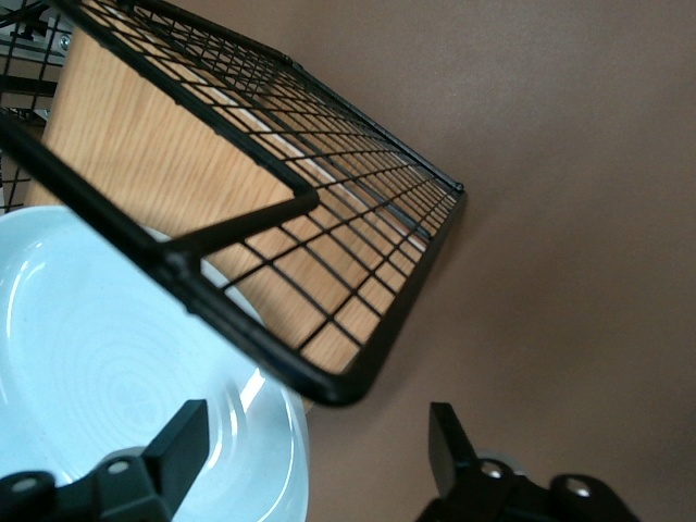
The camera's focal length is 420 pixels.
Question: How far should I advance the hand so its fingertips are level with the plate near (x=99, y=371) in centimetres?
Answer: 3.0

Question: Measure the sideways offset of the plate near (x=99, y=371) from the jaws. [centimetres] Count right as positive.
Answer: -10.5

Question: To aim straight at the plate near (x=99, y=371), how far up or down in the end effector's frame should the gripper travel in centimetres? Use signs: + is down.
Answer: -0.6

